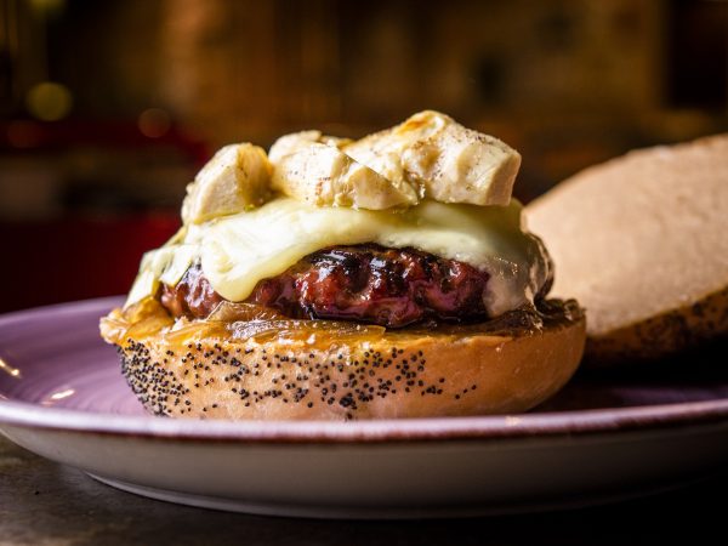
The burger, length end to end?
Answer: about 4.0 inches
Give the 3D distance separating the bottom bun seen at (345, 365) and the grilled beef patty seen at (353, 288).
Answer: about 0.7 inches
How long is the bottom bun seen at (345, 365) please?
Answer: about 4.1 inches
